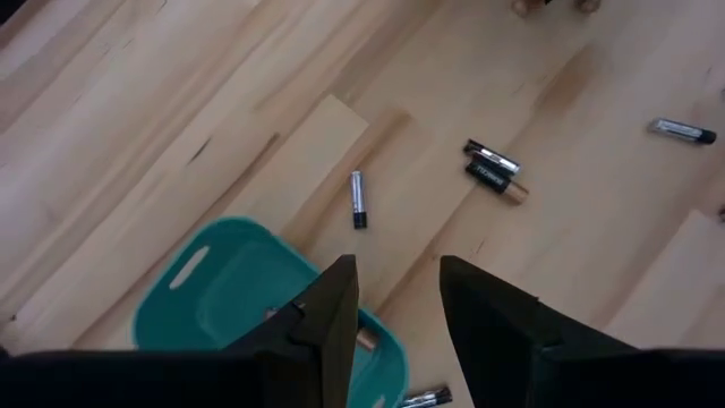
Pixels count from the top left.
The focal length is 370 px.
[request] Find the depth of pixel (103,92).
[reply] 29.4cm
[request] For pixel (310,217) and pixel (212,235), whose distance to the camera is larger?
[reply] pixel (310,217)
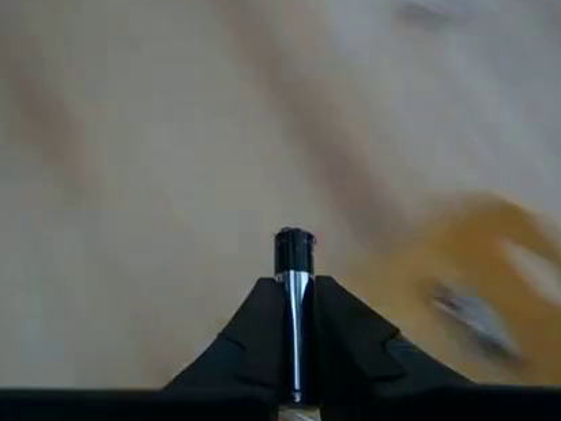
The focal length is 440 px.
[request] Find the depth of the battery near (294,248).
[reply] 10.5cm
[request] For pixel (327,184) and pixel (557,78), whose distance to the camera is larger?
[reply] pixel (557,78)
